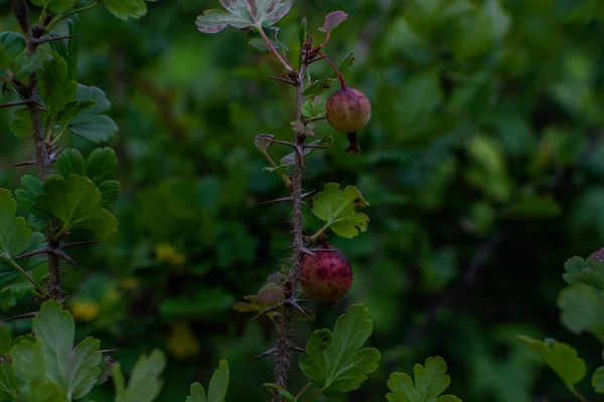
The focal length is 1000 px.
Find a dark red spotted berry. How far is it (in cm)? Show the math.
Position in the image: (326, 274)
Edges: (323, 302), (329, 246)
Apparent size = √((329 − 323)² + (302 − 246)²) = 56 px
Physical size ≈ 1.7 cm
Distance = focal length × physical size ÷ apparent size = 1000 × 1.7 ÷ 56 = 30.4 cm
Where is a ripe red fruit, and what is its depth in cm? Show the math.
Position in the image: (348, 114)
Edges: (345, 86), (353, 153)
Apparent size = √((353 − 345)² + (153 − 86)²) = 67 px
Physical size ≈ 2.0 cm
Distance = focal length × physical size ÷ apparent size = 1000 × 2.0 ÷ 67 = 29.9 cm
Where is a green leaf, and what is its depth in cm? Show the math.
Position in the image: (63, 352)
Edges: (43, 304), (87, 394)
Apparent size = √((87 − 43)² + (394 − 304)²) = 100 px
Physical size ≈ 2.7 cm
Distance = focal length × physical size ÷ apparent size = 1000 × 2.7 ÷ 100 = 27.0 cm
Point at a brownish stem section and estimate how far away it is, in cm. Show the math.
Position in the image: (297, 236)
Edges: (282, 399), (309, 40)
Apparent size = √((309 − 282)² + (399 − 40)²) = 360 px
Physical size ≈ 10.5 cm
Distance = focal length × physical size ÷ apparent size = 1000 × 10.5 ÷ 360 = 29.2 cm
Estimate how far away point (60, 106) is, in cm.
28.6
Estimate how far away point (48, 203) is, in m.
0.27
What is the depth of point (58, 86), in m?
0.28
